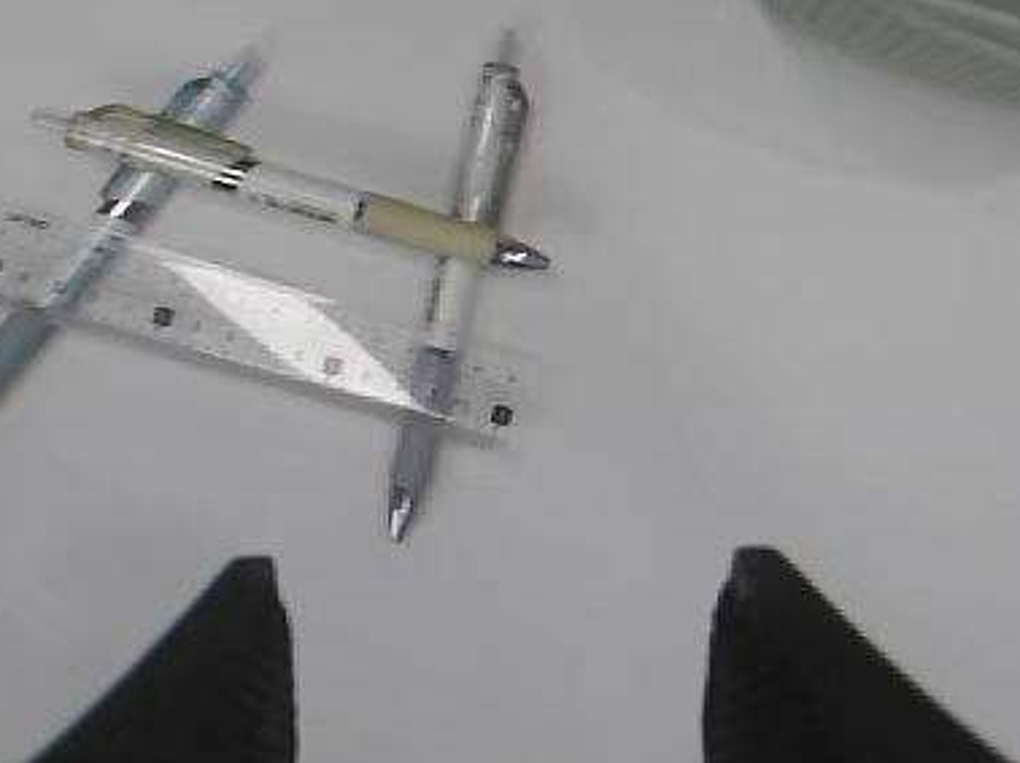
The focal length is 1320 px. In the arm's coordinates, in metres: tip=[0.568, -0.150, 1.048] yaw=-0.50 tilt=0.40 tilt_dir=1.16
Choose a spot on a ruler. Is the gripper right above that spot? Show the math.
Ruler: at (179, 303)
Going straight down, the gripper lands at: (507, 373)
Offset right in the picture ≈ -0.094 m
Offset up in the picture ≈ 0.020 m
Picture right, in the arm's axes = (cos(yaw), sin(yaw)) = (cos(-0.50), sin(-0.50)) = (0.878, -0.479)
Picture up, in the arm's axes = (-sin(yaw), cos(yaw)) = (0.479, 0.878)
Move = offset right * picture right + offset up * picture up = -0.094 * (0.878, -0.479) + 0.020 * (0.479, 0.878) = (-0.073, 0.063) m
Target = tip + move = (0.568, -0.150) + (-0.073, 0.063) = (0.495, -0.087) m
Length of the move = sqrt((-0.073)^2 + 0.063^2) = 0.096 m
Lined up (within 0.02 m)? 0.096 >= 0.02, so no
